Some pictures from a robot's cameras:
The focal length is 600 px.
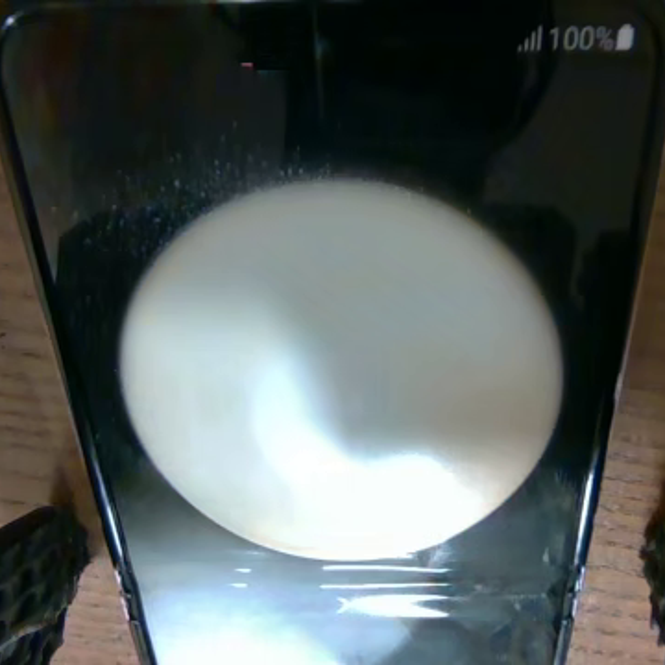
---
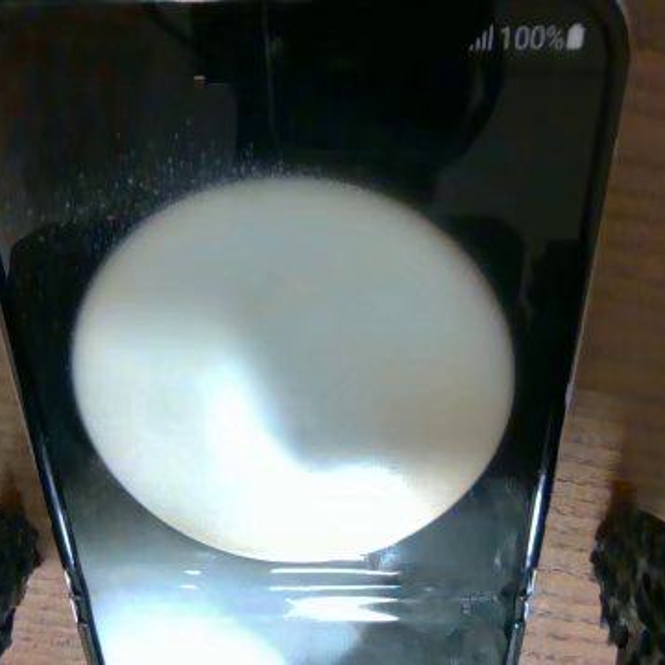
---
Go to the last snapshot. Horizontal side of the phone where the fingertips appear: right
